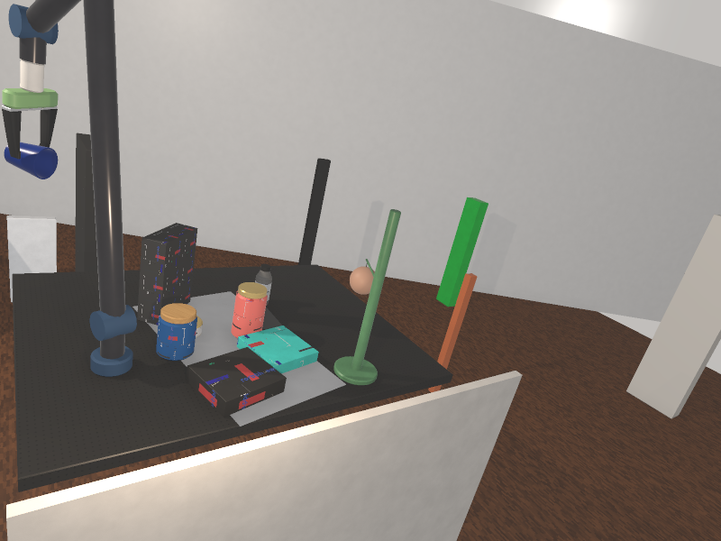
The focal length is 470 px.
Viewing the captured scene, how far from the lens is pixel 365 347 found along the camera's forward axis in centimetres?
115.1

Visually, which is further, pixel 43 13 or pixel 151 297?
pixel 151 297

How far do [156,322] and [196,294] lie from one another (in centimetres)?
21.7

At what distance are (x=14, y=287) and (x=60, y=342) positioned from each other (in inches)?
12.05

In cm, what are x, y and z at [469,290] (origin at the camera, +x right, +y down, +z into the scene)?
(60.9, 11.4, 262.1)

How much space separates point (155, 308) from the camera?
1.174m

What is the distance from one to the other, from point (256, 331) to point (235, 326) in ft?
0.176

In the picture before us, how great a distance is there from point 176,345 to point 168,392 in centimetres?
11.9

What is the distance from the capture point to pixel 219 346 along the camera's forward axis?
1.161 metres

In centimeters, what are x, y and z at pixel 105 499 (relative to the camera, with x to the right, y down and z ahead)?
(-32.7, 29.5, 60.1)

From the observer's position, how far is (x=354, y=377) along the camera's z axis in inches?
44.96

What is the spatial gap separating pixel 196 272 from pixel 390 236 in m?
0.779

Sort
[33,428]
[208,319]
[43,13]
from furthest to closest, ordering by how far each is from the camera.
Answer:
[208,319] → [43,13] → [33,428]

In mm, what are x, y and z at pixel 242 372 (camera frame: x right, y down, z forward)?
(-256, 223, 1017)

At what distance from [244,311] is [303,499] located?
496 mm

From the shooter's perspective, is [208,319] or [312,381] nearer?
[312,381]

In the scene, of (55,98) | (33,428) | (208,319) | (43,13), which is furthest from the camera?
(208,319)

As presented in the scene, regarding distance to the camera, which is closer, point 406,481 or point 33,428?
point 33,428

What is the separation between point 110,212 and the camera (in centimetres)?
88.3

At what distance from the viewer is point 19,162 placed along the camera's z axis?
3.385 ft

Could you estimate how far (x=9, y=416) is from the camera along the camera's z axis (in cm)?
199.4

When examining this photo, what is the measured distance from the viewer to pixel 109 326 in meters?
0.928

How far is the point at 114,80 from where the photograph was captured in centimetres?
83.6
